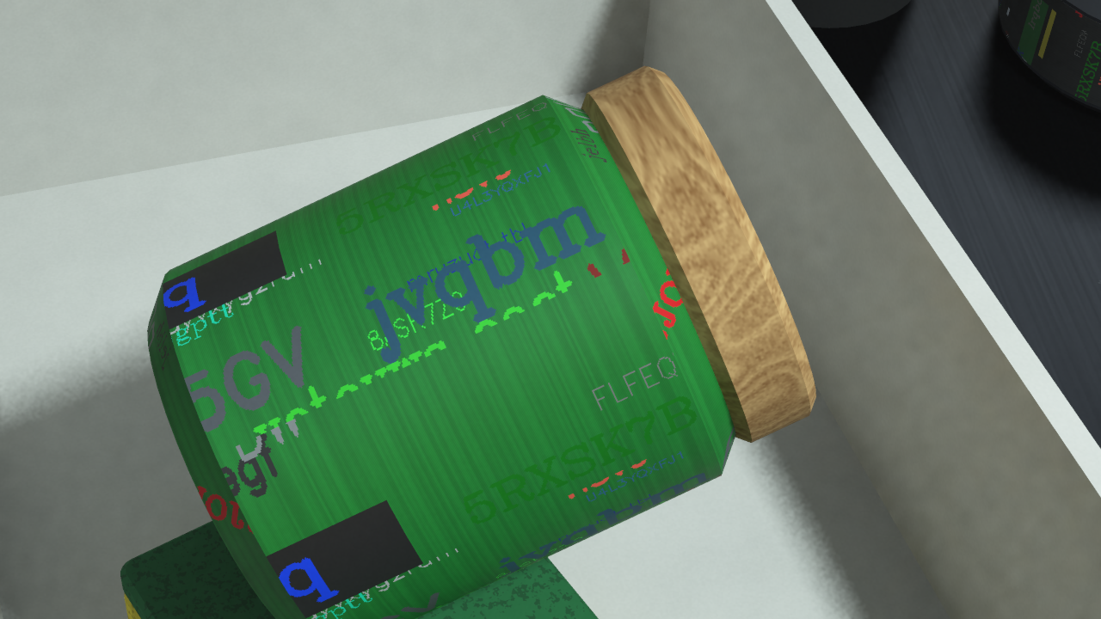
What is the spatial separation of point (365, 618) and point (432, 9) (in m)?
0.209

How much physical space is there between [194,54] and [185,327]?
0.175 metres

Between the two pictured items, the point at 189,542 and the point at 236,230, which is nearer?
the point at 189,542

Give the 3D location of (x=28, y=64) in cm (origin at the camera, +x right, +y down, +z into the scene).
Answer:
(-12.3, -5.8, 45.1)

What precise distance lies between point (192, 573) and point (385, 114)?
0.580ft

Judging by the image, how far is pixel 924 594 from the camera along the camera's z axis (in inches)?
16.03

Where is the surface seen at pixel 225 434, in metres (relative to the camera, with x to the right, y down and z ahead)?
(-0.050, 0.019, 0.296)

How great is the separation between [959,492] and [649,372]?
116mm

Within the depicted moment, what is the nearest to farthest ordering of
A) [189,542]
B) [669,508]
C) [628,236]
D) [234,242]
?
[628,236], [234,242], [189,542], [669,508]

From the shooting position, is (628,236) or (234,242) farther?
(234,242)

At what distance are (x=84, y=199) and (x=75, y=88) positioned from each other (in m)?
0.031

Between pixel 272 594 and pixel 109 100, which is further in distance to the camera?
pixel 109 100

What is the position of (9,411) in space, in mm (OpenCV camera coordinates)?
(-122, 23, 428)

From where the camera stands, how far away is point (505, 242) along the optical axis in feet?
0.978

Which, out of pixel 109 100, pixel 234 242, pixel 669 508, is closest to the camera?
pixel 234 242

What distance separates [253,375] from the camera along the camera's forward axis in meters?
0.298

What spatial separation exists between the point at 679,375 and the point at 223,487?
0.240ft

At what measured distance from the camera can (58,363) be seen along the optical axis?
439mm

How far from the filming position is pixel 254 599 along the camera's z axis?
352mm

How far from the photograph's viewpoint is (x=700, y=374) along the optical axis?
30.3 centimetres

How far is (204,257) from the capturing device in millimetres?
322

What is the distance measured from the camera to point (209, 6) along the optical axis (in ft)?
1.496

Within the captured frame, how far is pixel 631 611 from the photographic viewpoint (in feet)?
1.312
